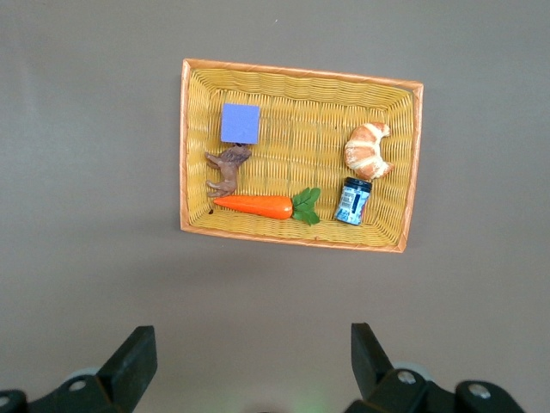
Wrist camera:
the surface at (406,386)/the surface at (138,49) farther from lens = The surface at (138,49).
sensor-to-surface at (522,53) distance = 22.9 inches.
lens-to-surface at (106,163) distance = 24.0 inches.
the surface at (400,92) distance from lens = 21.4 inches.
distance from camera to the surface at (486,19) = 22.6 inches.
